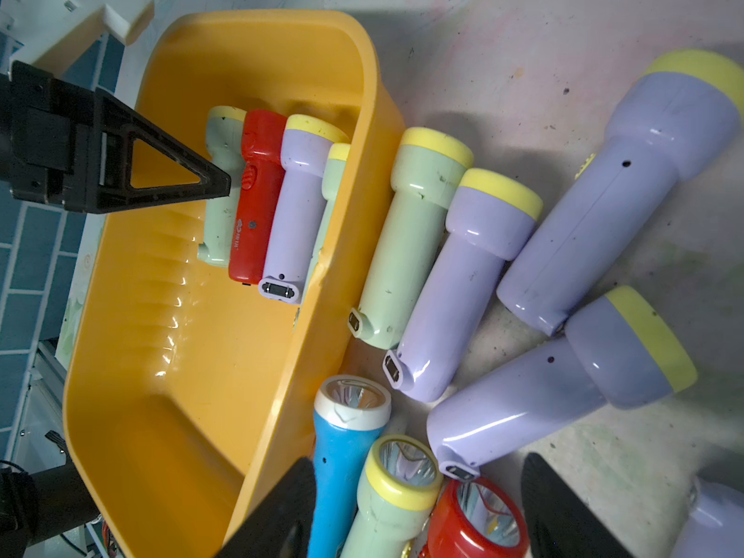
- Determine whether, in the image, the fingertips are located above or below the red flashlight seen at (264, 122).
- below
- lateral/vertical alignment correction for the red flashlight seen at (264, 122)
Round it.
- 0.11 m to the left / 0.09 m up
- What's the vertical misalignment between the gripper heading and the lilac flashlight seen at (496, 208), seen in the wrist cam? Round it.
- 0.05 m up
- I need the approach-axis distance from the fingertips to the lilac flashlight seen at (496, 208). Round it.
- roughly 0.09 m
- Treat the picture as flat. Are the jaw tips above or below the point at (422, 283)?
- below
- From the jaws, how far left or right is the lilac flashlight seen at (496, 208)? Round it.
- 0.04 m to the right
